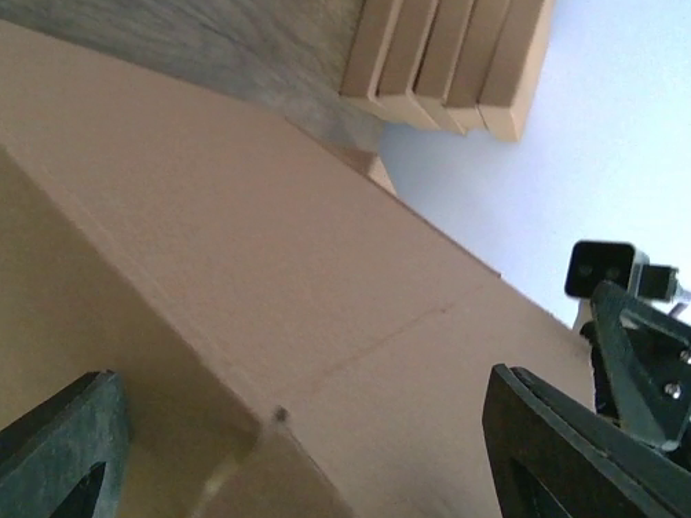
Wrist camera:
Check whether the paper box seen at <270, 225> sits less than 11 cm away from the jaw tips. (Y/N) Y.
